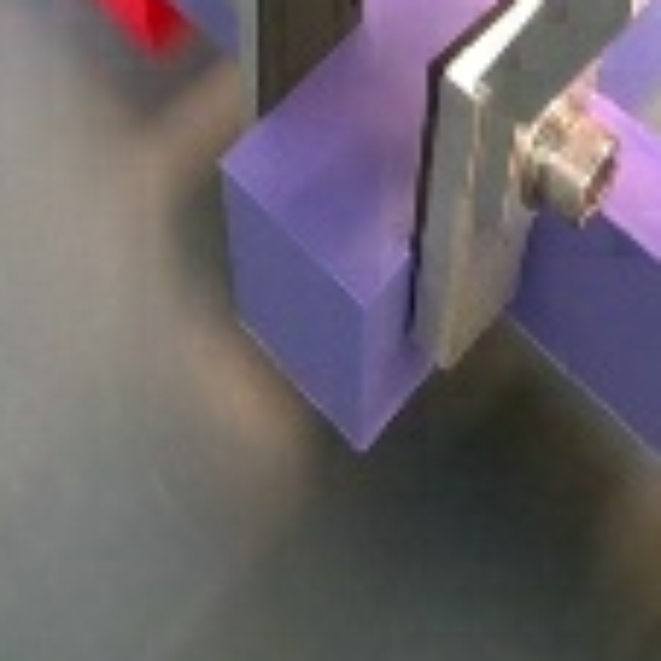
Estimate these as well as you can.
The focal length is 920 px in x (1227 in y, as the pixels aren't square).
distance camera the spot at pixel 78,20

~9.3 inches

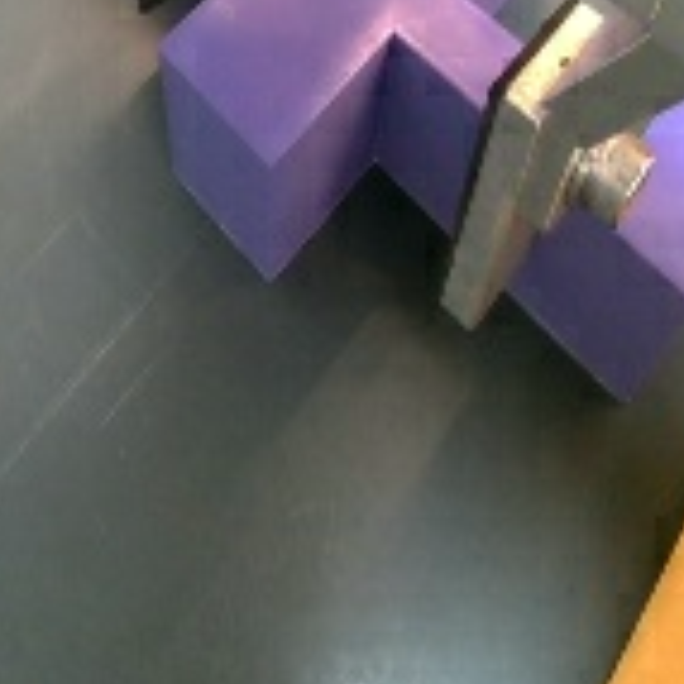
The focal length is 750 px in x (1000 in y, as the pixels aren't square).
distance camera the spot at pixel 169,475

~5.4 inches

